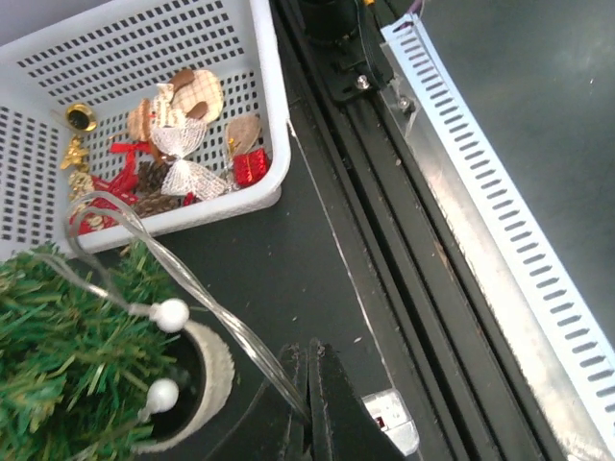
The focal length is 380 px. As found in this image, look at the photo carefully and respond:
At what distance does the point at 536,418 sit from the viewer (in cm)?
29.1

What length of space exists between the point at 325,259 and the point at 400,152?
0.133 meters

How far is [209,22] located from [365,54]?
0.175 meters

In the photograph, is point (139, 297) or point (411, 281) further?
point (411, 281)

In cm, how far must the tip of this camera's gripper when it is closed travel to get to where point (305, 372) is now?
1.6

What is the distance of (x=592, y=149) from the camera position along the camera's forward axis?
1.101ft

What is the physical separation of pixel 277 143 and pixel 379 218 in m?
0.130

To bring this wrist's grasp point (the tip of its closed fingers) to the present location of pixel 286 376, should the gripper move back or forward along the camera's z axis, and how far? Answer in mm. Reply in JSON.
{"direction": "back", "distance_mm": 23}

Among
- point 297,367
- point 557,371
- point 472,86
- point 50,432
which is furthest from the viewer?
point 472,86

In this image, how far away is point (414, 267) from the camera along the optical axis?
351 mm

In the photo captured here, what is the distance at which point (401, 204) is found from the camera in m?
0.367

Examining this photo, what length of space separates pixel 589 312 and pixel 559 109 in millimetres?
188

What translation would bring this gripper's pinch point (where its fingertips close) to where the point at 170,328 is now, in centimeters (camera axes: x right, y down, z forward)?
(-6.8, 1.4, 8.7)

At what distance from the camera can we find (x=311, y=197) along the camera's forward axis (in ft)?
1.283

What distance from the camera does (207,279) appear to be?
39.3cm

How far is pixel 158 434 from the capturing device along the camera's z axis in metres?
0.300

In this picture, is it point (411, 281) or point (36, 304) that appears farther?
point (411, 281)

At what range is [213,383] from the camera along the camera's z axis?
306 millimetres

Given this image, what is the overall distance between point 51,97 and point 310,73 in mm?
325

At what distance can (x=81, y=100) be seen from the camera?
0.474m

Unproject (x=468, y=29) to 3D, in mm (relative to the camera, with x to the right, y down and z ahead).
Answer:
(171, -219, 400)

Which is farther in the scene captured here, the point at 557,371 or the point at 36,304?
the point at 557,371

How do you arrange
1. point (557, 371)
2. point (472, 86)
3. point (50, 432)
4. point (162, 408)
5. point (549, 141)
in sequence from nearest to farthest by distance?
1. point (50, 432)
2. point (162, 408)
3. point (557, 371)
4. point (549, 141)
5. point (472, 86)

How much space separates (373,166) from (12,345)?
0.321 meters

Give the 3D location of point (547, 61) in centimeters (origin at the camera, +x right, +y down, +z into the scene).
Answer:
(23.6, -17.0, 36.9)

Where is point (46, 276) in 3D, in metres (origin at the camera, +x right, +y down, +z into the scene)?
(-0.125, 0.020, 0.177)

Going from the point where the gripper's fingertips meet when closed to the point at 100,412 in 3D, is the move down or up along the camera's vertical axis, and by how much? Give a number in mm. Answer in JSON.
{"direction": "down", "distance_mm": 46}
